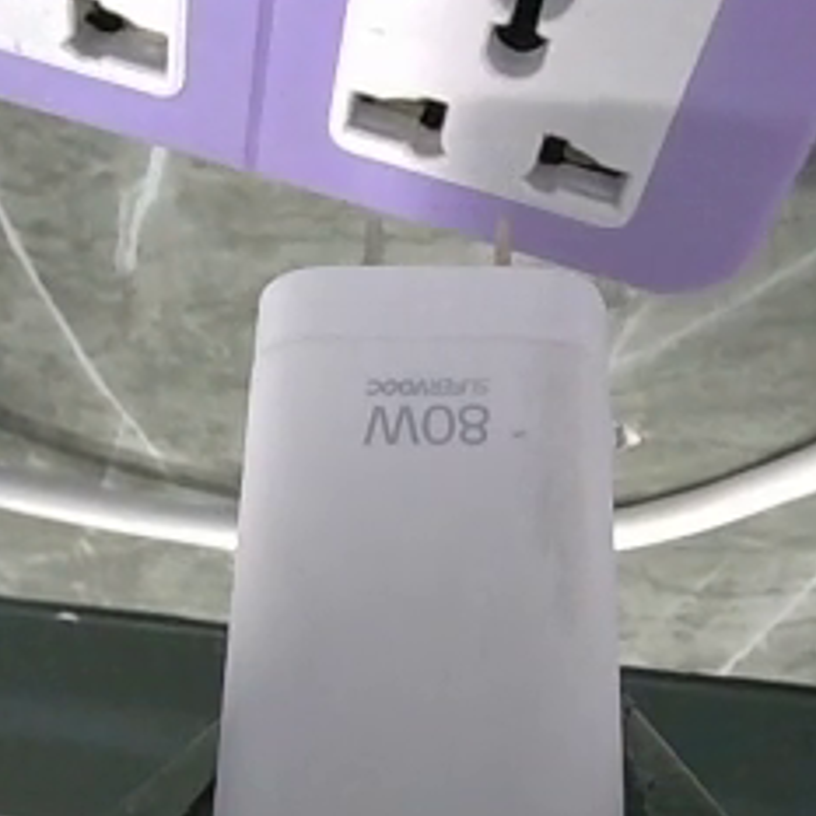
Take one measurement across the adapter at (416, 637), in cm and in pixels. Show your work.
True span: about 3.0 cm
Edge pixels: (229, 637), (614, 637)
Span in pixels = 614 - 229 = 385 px
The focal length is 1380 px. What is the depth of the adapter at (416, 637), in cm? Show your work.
Depth = focal length * true span / span in pixels = 1380 * 3.0 / 385 = 10.8 cm
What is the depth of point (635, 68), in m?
0.133
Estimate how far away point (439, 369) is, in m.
0.113
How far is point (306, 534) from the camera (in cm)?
10.9
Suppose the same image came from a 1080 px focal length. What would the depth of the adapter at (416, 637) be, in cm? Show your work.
Depth = focal length * true span / span in pixels = 1080 * 3.0 / 385 = 8.4 cm
